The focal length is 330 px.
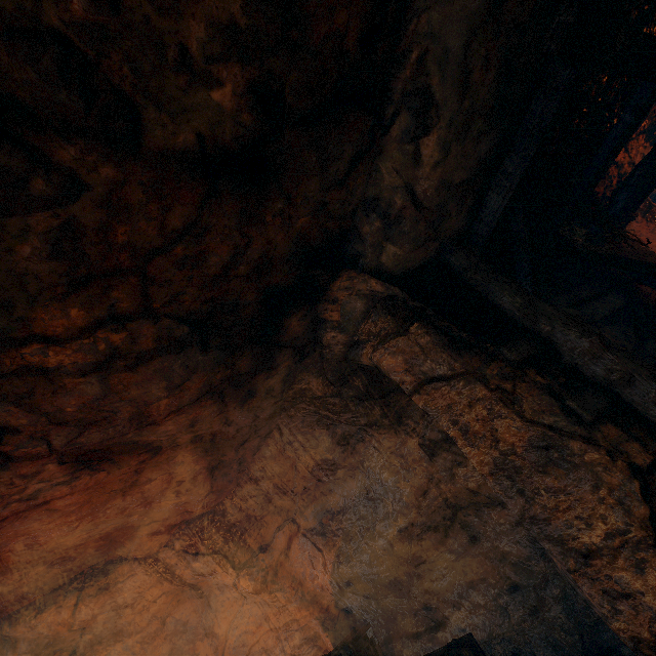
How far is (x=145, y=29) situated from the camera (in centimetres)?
188

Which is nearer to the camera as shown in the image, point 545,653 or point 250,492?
point 545,653

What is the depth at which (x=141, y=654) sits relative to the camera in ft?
21.5

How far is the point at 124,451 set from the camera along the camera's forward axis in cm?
429

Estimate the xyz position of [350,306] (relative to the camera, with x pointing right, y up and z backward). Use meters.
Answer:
(0.31, 0.30, -4.61)

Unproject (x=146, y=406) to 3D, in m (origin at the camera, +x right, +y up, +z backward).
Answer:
(-2.09, -0.90, -3.78)

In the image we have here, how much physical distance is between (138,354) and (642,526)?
4530 mm

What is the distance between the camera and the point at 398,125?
10.6ft

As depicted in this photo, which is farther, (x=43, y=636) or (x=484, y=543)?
(x=43, y=636)

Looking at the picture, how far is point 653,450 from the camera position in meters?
2.68

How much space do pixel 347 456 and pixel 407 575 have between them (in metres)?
2.01

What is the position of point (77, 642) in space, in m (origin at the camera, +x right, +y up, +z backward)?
(-4.84, -6.06, -6.33)

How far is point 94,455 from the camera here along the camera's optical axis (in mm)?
4000

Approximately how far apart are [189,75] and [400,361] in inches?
132

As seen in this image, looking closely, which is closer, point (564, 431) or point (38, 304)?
point (38, 304)

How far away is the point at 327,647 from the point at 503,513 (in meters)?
4.70

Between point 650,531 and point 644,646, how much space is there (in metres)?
0.86

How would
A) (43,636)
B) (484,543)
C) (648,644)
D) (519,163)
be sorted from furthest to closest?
(43,636) > (484,543) > (519,163) > (648,644)

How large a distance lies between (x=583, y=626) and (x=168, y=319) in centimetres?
581

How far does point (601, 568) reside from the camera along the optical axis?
2.64m

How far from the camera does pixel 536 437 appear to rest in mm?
2998

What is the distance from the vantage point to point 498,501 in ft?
15.3

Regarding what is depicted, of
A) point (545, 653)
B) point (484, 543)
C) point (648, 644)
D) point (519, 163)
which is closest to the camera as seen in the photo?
point (648, 644)
